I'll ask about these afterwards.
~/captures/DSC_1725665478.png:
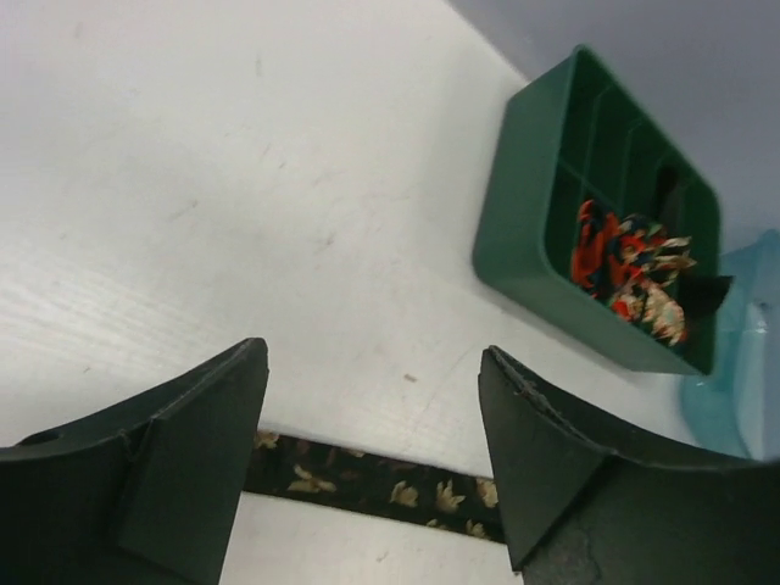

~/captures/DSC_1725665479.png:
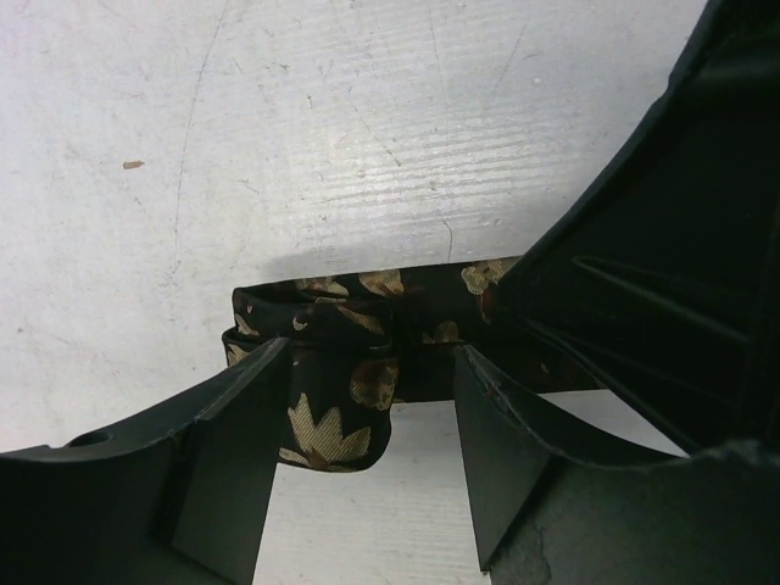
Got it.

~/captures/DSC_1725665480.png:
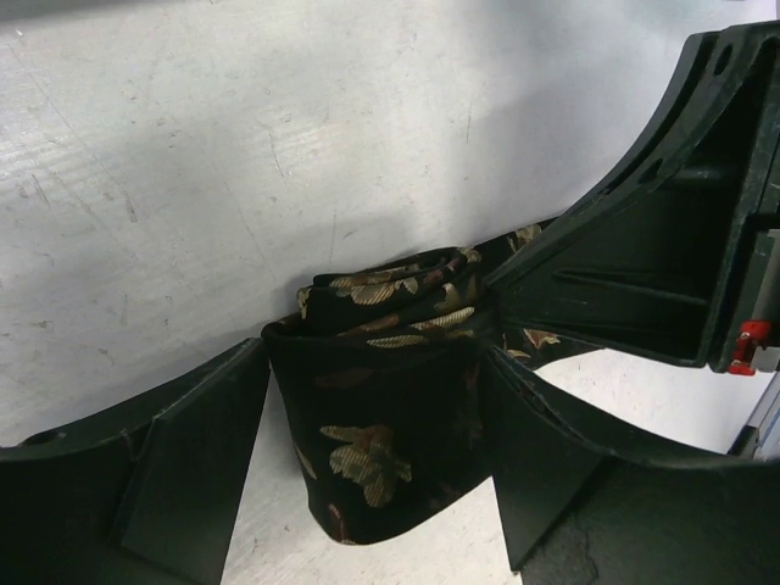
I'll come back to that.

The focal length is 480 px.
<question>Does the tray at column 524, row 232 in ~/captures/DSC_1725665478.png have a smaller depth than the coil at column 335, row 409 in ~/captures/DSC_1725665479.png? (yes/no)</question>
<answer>no</answer>
